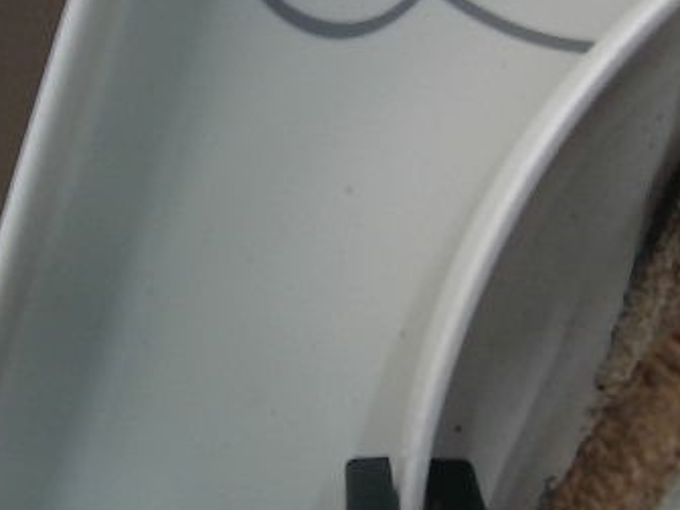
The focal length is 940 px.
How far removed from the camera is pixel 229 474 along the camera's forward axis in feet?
0.548

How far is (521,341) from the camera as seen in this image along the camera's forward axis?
0.168 meters

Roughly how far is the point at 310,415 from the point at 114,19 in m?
0.077

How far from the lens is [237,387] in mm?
162

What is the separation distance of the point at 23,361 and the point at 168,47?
2.08 inches

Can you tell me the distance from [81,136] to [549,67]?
83 millimetres

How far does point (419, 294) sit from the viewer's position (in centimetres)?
17.1

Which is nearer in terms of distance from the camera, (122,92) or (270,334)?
(122,92)

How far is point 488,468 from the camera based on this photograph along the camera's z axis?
0.563 feet

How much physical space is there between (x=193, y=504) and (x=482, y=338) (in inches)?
2.29

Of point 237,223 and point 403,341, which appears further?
point 403,341

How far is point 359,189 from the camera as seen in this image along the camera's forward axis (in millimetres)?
160

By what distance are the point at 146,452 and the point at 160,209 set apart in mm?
42

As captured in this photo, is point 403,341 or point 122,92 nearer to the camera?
point 122,92

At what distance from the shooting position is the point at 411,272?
0.554 ft

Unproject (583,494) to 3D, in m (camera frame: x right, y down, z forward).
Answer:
(0.039, 0.038, 0.154)

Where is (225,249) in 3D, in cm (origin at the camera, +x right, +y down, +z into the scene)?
(-1.9, -0.1, 15.3)

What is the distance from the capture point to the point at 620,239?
168 mm

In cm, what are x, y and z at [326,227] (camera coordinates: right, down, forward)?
(-0.2, -0.5, 15.9)

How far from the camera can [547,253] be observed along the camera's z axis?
0.543 feet
